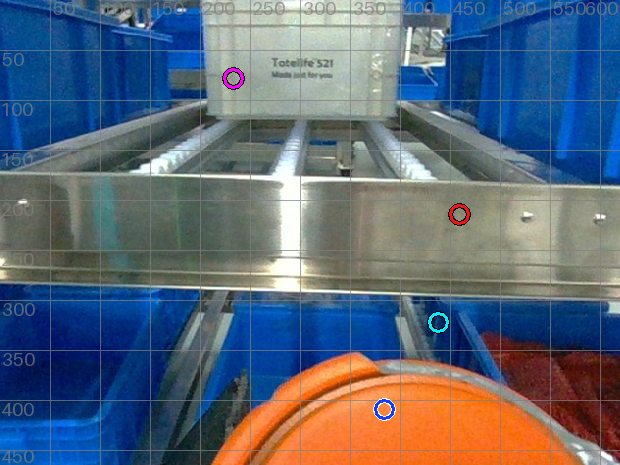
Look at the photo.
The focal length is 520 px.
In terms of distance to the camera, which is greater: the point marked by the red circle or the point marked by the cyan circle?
point marked by the cyan circle
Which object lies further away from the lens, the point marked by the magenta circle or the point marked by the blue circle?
point marked by the magenta circle
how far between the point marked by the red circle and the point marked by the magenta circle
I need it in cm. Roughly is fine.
74
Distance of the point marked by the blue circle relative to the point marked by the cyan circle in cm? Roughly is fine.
114
